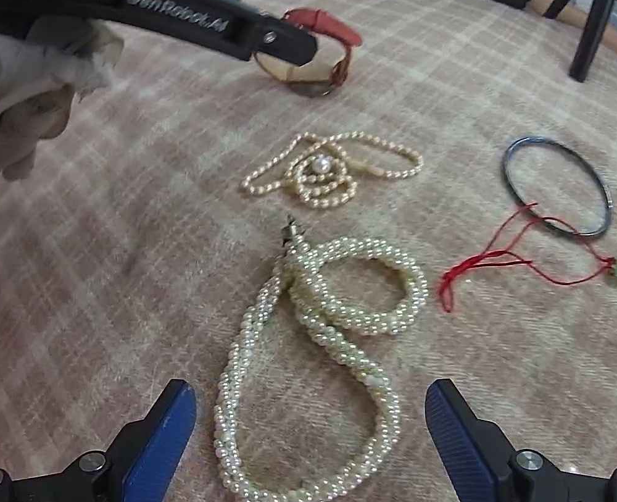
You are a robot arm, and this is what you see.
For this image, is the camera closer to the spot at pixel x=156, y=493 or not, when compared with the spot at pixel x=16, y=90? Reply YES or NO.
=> YES
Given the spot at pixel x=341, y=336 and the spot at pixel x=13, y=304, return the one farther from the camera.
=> The spot at pixel x=13, y=304, it's more distant.
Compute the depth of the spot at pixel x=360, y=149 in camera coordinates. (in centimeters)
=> Depth: 19.2 centimeters.
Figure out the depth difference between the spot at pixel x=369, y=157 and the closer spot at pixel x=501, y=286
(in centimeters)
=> Roughly 4.4 centimeters.
